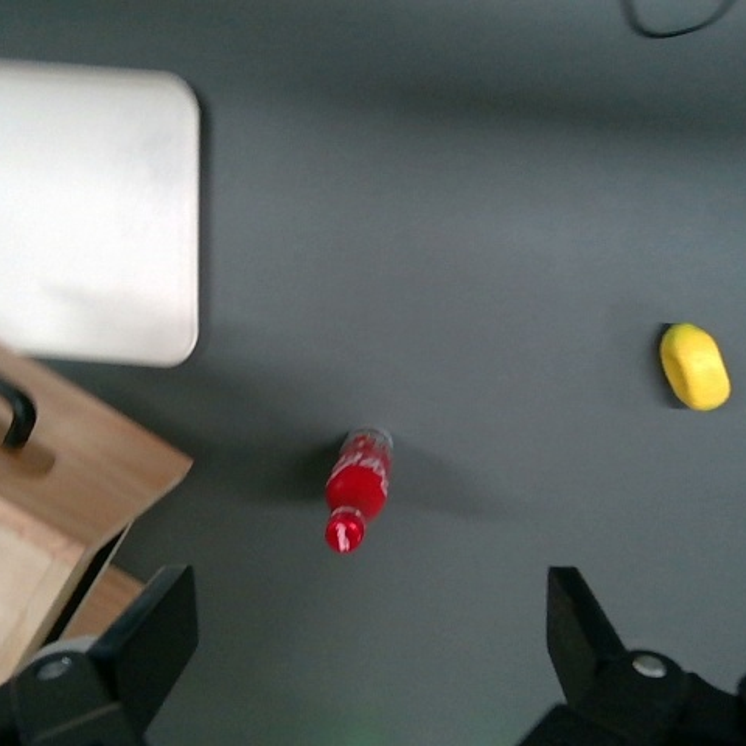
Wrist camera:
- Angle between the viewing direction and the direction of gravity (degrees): 13 degrees
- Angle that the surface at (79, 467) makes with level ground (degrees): 88 degrees
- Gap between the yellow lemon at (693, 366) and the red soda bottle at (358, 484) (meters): 0.270 meters
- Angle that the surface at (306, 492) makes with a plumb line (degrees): 90 degrees
